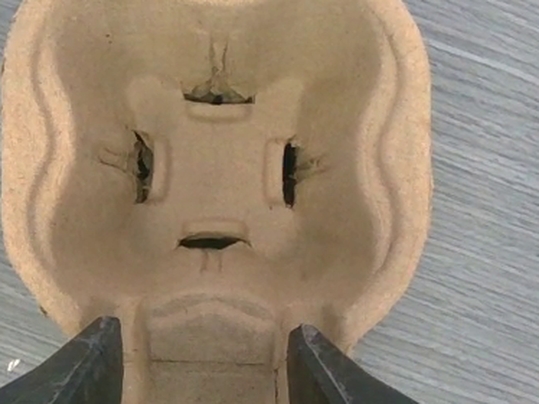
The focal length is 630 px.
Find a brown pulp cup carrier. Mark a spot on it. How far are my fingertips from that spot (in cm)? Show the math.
Where the fingertips would meet: at (203, 337), depth: about 14.9 cm
Brown pulp cup carrier: at (216, 77), depth: about 18.8 cm
Ahead = object depth - fingertip depth = 18.8 - 14.9 = 3.9 cm
Right of the fingertips: about 0.3 cm
Down from the fingertips: about -7.4 cm
Total distance = sqrt(ahead^2 + right^2 + down^2) = sqrt(3.9^2 + 0.3^2 + (-7.4)^2) = 8.4 cm
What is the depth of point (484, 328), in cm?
23.3
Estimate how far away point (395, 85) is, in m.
0.157
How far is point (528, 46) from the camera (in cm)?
23.6
